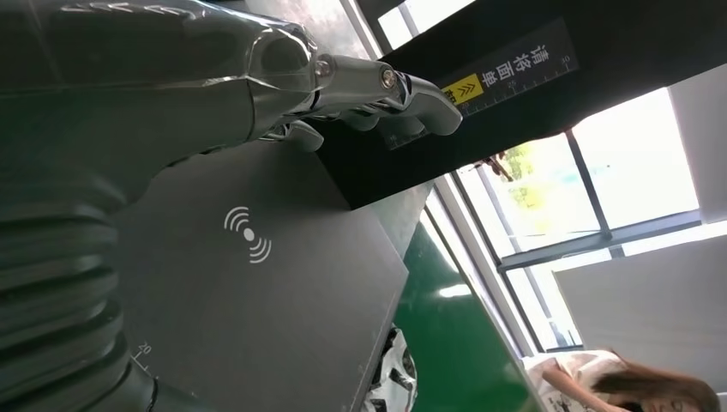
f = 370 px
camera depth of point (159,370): 18.1 cm
